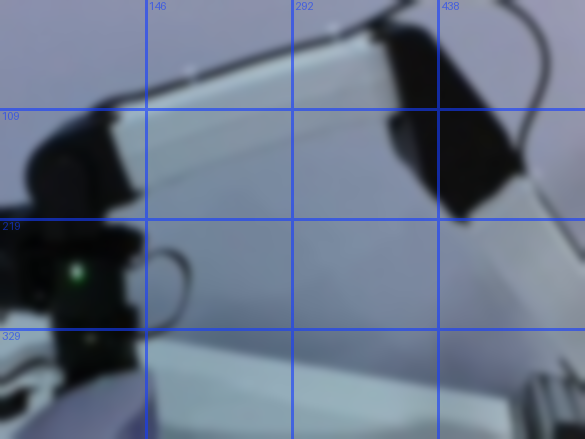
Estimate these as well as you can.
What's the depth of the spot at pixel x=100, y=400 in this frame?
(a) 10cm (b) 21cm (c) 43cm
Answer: (a) 10cm
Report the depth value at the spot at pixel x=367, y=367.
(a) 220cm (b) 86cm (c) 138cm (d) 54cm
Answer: (b) 86cm
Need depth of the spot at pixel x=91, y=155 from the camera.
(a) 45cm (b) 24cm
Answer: (a) 45cm
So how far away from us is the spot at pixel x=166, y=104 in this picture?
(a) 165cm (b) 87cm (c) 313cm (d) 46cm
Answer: (d) 46cm
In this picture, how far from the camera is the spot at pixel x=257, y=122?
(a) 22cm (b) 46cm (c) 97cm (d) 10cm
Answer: (b) 46cm
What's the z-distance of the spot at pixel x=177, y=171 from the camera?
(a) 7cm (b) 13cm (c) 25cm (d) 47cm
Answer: (d) 47cm
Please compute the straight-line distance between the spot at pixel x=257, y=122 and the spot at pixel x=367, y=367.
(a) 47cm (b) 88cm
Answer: (a) 47cm
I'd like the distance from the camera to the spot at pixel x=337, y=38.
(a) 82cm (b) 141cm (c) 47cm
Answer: (c) 47cm
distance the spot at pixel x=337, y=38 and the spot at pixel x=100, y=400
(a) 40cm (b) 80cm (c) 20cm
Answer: (a) 40cm
